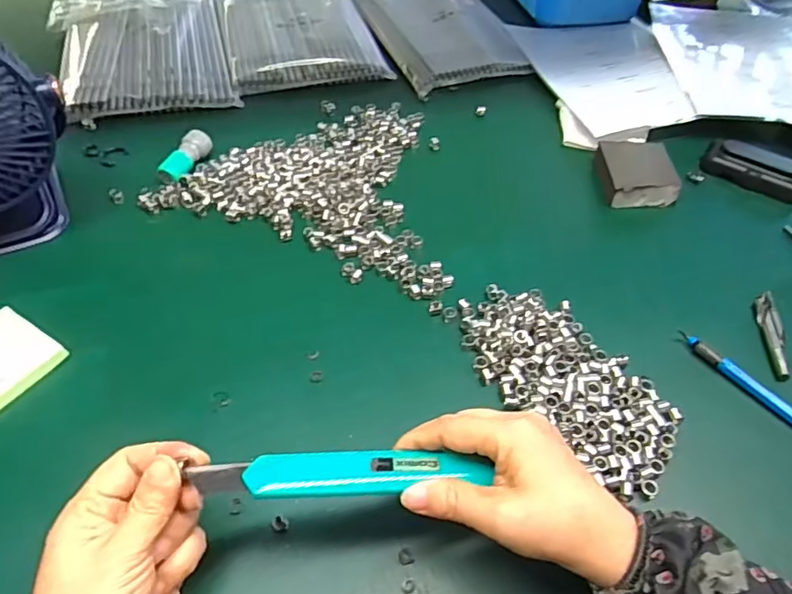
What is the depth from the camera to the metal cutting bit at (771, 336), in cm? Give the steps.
Edges: (760, 294), (789, 378)
True size parallel to the image plane ≈ 7.2 cm
Size in the image = √((789 - 760)² + (378 - 294)²) = 89 px
Focal length ≈ 560 px
Depth = focal length · true size / size in the image = 560 · 7.2 / 89 = 45.3 cm
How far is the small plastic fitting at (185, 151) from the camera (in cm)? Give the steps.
Edges: (161, 176), (208, 134)
True size parallel to the image plane ≈ 6.1 cm
Size in the image = √((208 - 161)² + (176 - 134)²) = 63 px
Depth = focal length · true size / size in the image = 560 · 6.1 / 63 = 54.2 cm
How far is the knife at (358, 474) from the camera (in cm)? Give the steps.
Edges: (187, 478), (495, 469)
True size parallel to the image plane ≈ 15.8 cm
Size in the image = √((495 - 187)² + (478 - 469)²) = 308 px
Depth = focal length · true size / size in the image = 560 · 15.8 / 308 = 28.7 cm
